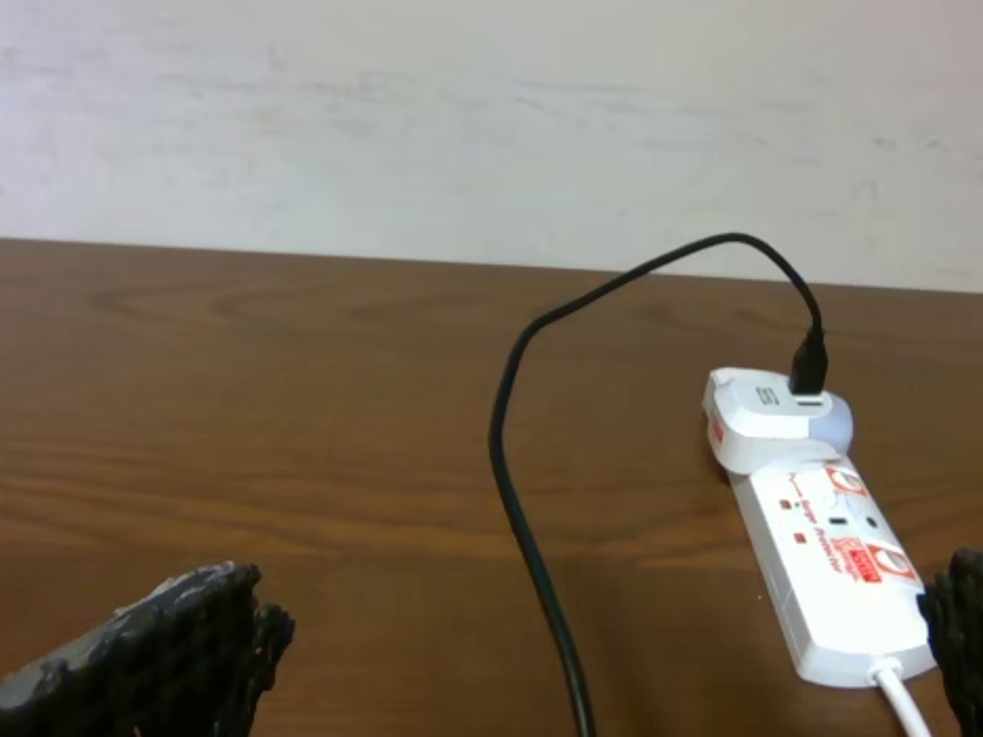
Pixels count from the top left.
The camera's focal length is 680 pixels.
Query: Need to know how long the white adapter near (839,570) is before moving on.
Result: 15.4 cm
